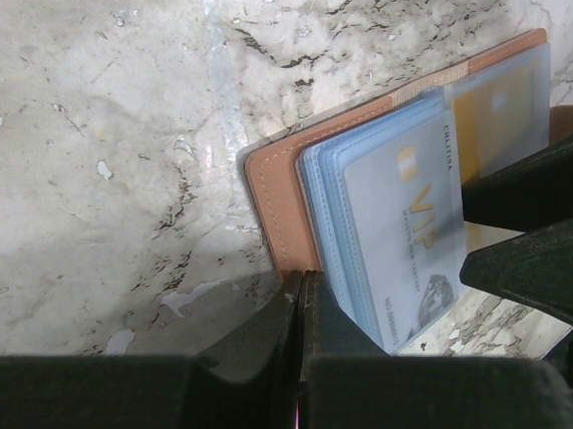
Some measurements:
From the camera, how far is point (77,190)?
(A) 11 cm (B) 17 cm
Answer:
A
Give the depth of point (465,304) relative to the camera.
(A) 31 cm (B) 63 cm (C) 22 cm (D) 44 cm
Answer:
C
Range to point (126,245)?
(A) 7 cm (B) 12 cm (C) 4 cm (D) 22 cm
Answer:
B
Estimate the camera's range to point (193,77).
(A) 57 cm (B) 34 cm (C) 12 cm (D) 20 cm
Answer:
C
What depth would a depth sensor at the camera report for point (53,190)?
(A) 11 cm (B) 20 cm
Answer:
A
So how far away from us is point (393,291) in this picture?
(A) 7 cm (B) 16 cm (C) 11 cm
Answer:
B
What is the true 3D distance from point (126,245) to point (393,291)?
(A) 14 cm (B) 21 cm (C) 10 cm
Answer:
C
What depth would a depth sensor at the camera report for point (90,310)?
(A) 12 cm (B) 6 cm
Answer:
A
